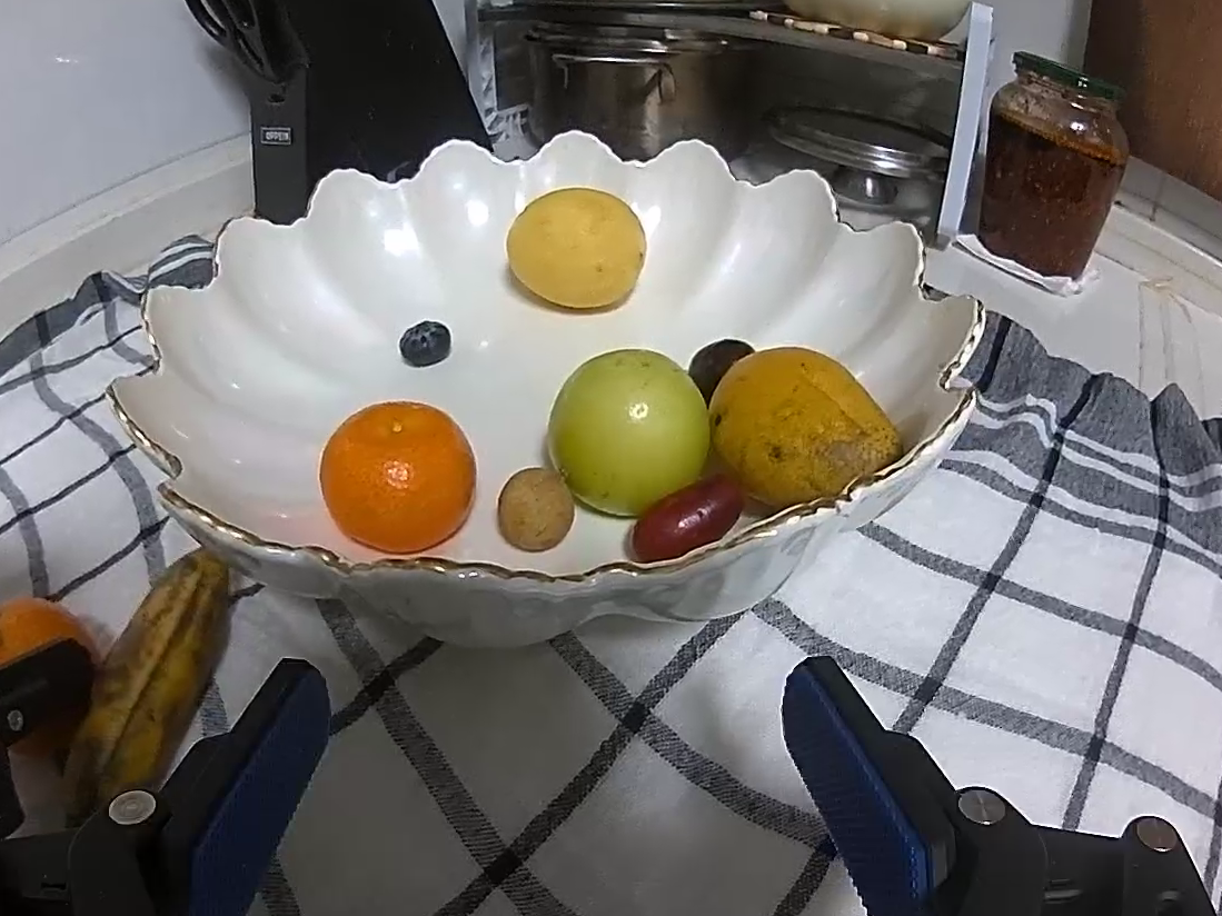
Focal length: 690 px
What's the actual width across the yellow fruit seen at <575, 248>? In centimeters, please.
6.1 centimeters
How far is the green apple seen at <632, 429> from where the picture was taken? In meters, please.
0.187 meters
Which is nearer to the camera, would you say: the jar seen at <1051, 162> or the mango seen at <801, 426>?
the mango
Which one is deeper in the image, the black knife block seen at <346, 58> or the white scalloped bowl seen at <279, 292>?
the black knife block
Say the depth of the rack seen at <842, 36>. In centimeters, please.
33.8 centimeters
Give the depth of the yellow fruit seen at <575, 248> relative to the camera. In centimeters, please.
27.1 centimeters
